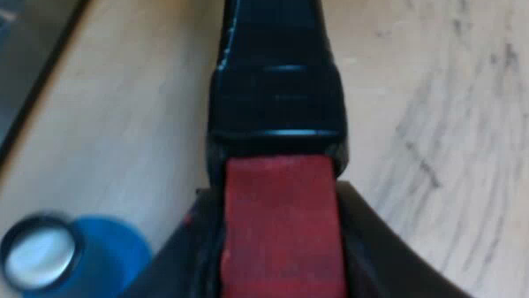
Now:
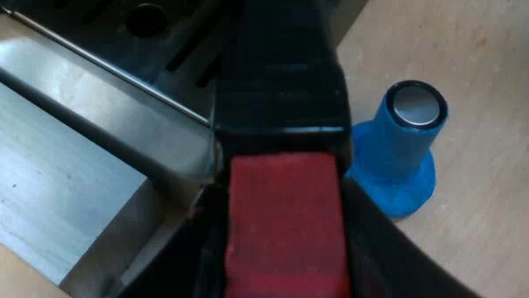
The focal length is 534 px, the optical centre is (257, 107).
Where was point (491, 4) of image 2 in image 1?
hidden
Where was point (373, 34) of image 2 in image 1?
[83, 90]
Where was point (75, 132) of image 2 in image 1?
out of view
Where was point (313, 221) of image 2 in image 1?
moved
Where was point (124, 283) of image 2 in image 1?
on the gripper
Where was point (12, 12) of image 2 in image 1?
out of view
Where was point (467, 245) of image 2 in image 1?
out of view
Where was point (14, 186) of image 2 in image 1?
out of view
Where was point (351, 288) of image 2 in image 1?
on the gripper
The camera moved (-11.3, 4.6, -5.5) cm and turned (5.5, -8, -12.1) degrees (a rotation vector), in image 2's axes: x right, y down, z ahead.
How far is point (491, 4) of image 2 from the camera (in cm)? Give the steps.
Match in image 1: hidden, so can't triangulate
Estimated depth ≈ 32.9 cm
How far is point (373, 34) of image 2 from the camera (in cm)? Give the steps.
Match in image 1: (83, 90)
Lens distortion: small
Without the rotation = (83, 90) rotated by (-5.5, 8, 12.1) degrees = (164, 114)
Disparity in x = 164 − 373 = -209 px
Pixels from centre = 164 − 257 = -93 px
Depth = (focal length × move right − pixels from centre × move ahead) ÷ disparity = (534 × (-11.3) − (-93) × (-5.5)) ÷ (-209) = (-6034.2 − 511.5) ÷ (-209) = -6545.7 ÷ (-209) = 31.3 cm
